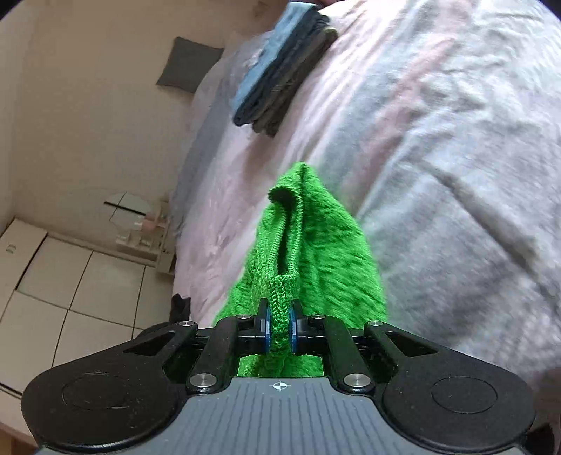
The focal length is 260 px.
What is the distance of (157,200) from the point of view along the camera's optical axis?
214.3 cm

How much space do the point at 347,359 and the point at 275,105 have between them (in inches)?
21.31

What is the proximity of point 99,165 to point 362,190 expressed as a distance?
2.367m

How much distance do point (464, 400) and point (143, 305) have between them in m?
2.480

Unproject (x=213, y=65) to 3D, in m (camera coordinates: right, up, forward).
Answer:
(-0.473, 1.247, 1.494)

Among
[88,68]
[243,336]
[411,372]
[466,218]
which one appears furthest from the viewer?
[88,68]

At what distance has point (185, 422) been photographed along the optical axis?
0.043m

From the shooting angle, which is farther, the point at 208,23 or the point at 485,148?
the point at 208,23

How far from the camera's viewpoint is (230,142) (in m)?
1.001

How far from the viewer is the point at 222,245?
688 millimetres

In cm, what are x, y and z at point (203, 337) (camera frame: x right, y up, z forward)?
(-2.8, -3.4, 8.7)

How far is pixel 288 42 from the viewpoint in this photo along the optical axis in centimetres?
39.6

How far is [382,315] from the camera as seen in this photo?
0.504ft

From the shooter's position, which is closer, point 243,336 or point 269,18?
point 243,336

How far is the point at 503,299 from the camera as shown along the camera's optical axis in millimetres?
80

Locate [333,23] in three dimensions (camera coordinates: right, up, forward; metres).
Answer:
(0.102, 0.432, 0.373)

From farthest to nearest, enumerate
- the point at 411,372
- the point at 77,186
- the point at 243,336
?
the point at 77,186
the point at 243,336
the point at 411,372

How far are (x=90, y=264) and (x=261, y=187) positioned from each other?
237.2 centimetres

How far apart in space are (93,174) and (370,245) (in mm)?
2454

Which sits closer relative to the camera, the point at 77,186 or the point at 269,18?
the point at 269,18

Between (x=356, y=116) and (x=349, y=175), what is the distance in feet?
0.221

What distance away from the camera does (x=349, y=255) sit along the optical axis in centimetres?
17.5

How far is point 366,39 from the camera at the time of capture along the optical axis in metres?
0.263
